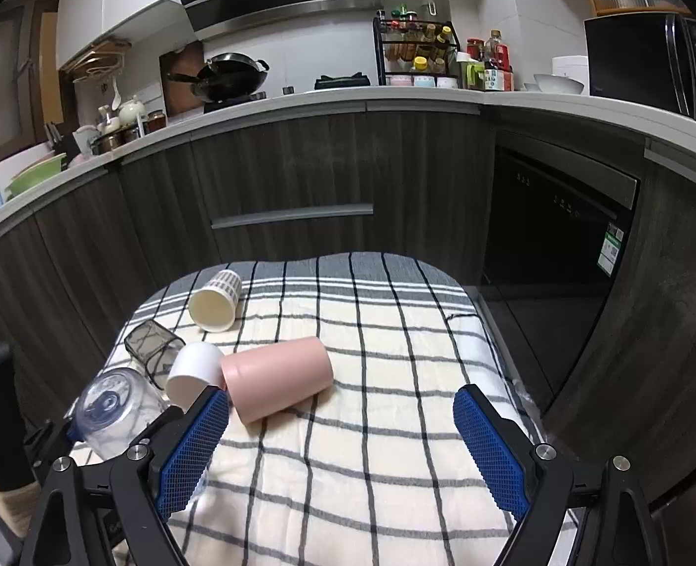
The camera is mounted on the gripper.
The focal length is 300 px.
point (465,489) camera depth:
209 mm
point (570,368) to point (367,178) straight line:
796 mm
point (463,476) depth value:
220 mm
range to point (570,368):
501 mm
